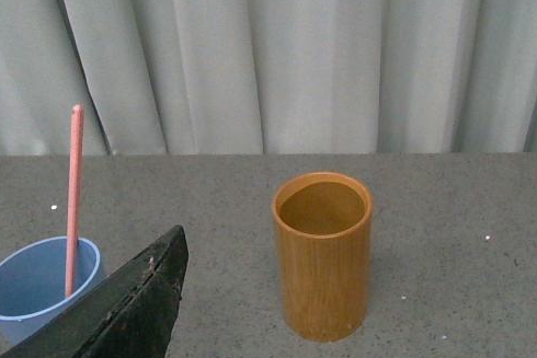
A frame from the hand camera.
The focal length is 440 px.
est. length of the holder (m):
0.150
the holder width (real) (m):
0.076
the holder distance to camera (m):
0.328
